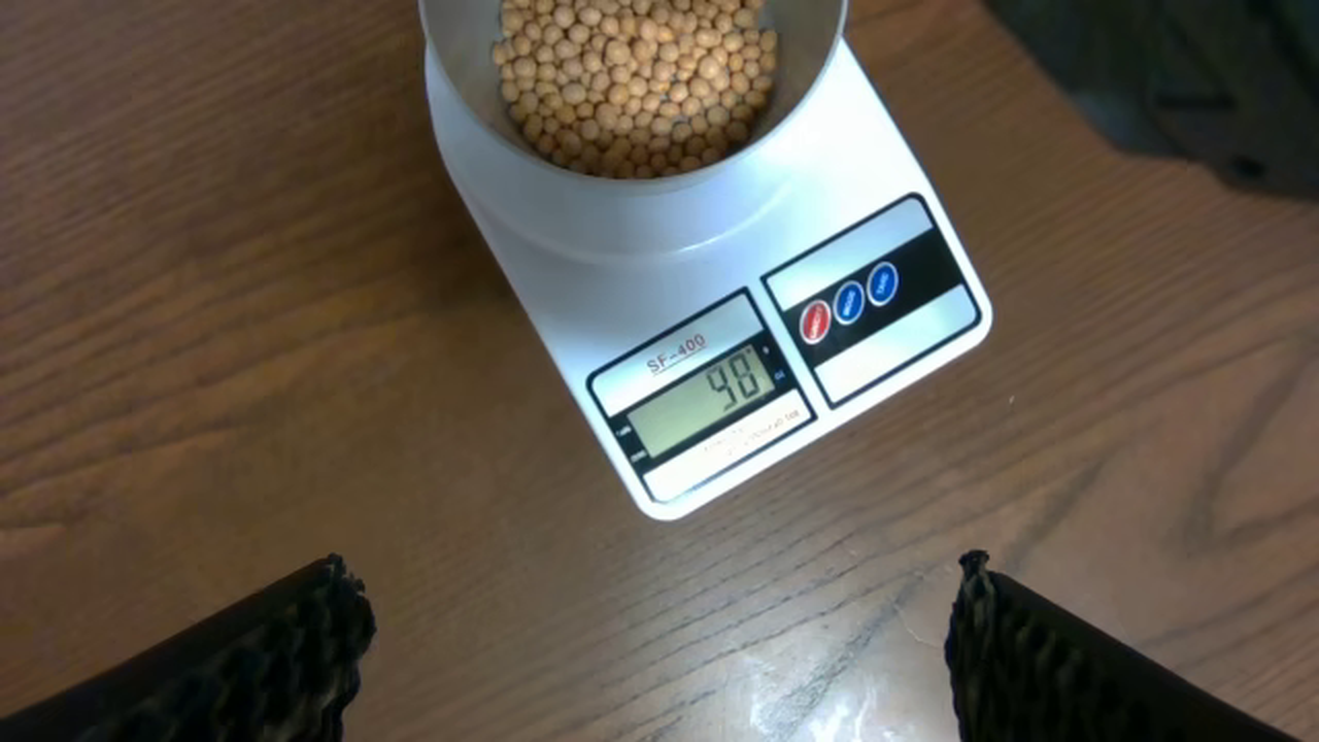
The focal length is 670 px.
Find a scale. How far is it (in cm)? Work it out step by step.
Location: (753, 295)
Opposite edges: (521, 304), (881, 102)
Span in pixels = sqrt((881 - 521)^2 + (304 - 102)^2) = 413 px
Actual span ≈ 15.2 cm
Depth = focal length * actual span / span in pixels = 670 * 15.2 / 413 = 24.7 cm
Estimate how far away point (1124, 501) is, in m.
0.261
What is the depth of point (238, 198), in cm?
26.4
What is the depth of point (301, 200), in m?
0.264
